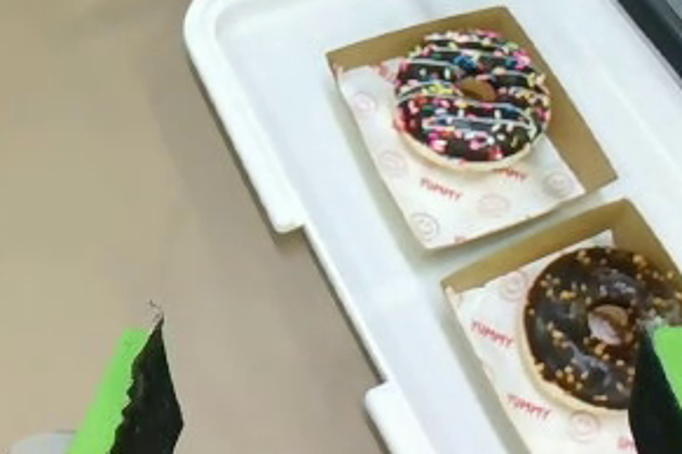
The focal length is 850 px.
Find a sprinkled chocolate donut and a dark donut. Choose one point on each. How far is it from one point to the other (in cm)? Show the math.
Sprinkled chocolate donut: at (469, 92), depth ≈ 49.5 cm
Dark donut: at (636, 293), depth ≈ 44.0 cm
Difference in the image plane ≈ 14.0 cm
Depth difference = 49.5 − 44.0 = 5.5 cm
Total distance = √(difference in the image plane² + depth difference²) = √(14.0² + 5.5²) = 15.0 cm
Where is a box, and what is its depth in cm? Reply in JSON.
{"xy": [563, 438], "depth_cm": 41.8}
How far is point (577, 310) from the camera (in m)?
0.436
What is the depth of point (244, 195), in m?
0.485
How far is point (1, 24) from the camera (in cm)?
53.2
